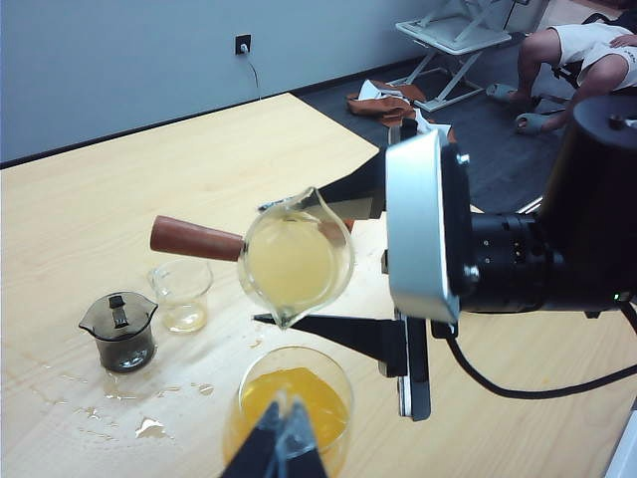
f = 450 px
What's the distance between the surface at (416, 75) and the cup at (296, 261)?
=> Around 132.3in.
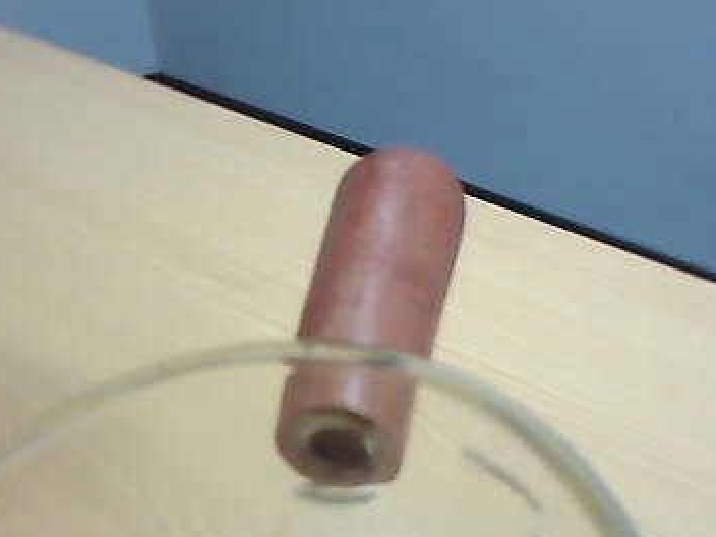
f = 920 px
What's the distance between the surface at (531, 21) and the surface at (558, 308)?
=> Around 54.0in.
